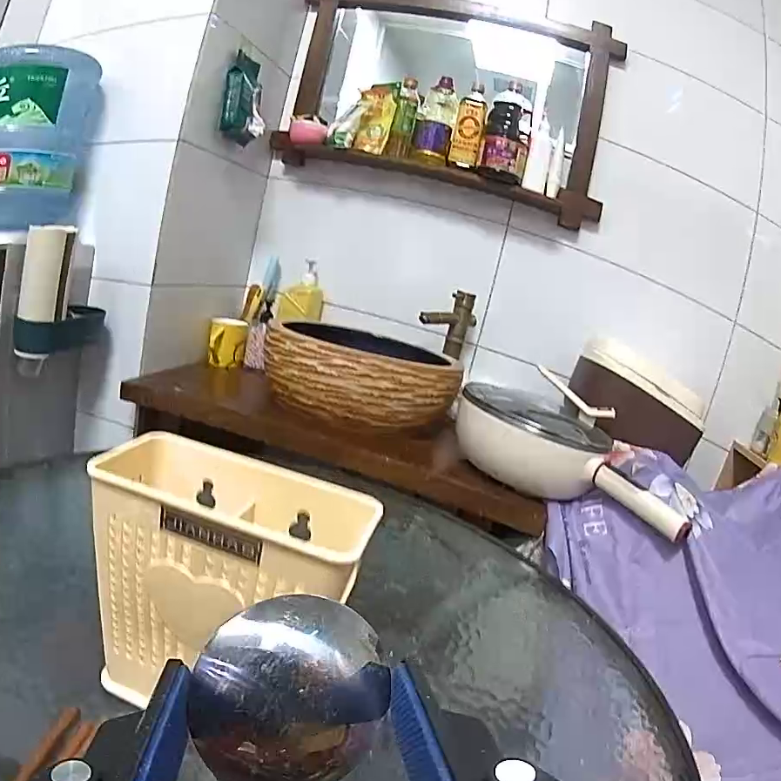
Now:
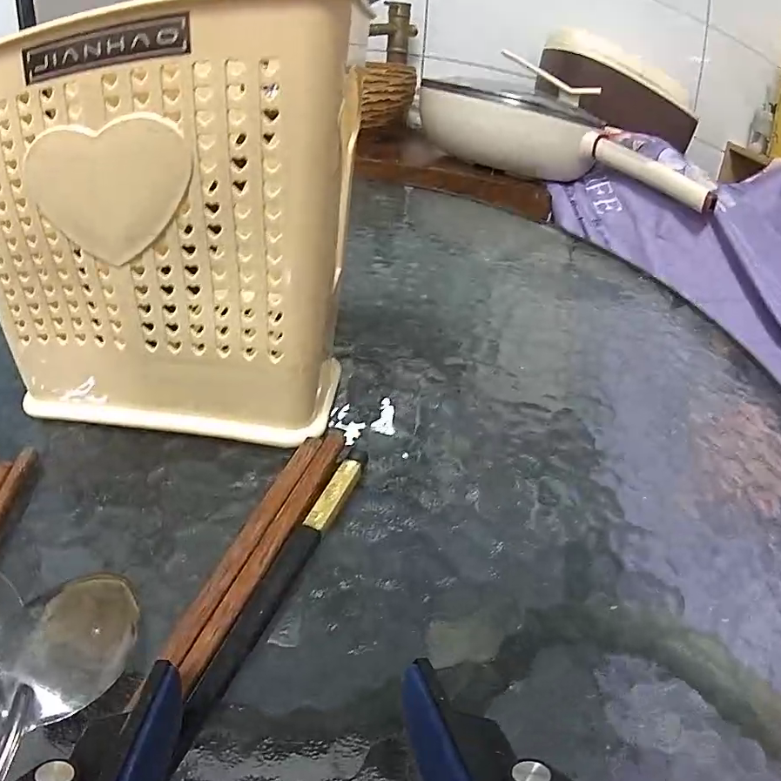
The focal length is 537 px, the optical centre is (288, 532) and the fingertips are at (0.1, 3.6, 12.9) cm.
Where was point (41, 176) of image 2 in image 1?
[157, 584]
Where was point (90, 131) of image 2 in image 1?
[191, 576]
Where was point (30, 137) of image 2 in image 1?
[154, 556]
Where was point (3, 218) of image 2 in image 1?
[124, 587]
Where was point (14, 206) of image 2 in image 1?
[134, 584]
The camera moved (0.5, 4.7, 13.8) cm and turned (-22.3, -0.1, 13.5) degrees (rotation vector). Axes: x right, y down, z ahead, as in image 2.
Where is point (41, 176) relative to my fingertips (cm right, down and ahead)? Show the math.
Match in image 1: (157, 584)
Lens distortion: too large to triangulate
Depth by eye ≈ 12.6 cm
Right of the camera ≈ -7.7 cm
Down from the camera ≈ -11.0 cm
Offset = (right, down, depth) - fingertips = (-7.7, -11.0, 12.6) - (0.1, 3.6, 12.9) = (-7.8, -14.6, -0.3) cm
If I closed now, would that point be between the fingertips? no
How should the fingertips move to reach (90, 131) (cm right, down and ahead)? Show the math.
Match in image 1: (191, 576)
Lens distortion: too large to triangulate
Depth by eye ≈ 11.3 cm
Right of the camera ≈ -5.6 cm
Down from the camera ≈ -11.4 cm
Offset = (right, down, depth) - fingertips = (-5.6, -11.4, 11.3) - (0.1, 3.6, 12.9) = (-5.7, -15.0, -1.6) cm
If I closed now, would that point be between the fingertips? no
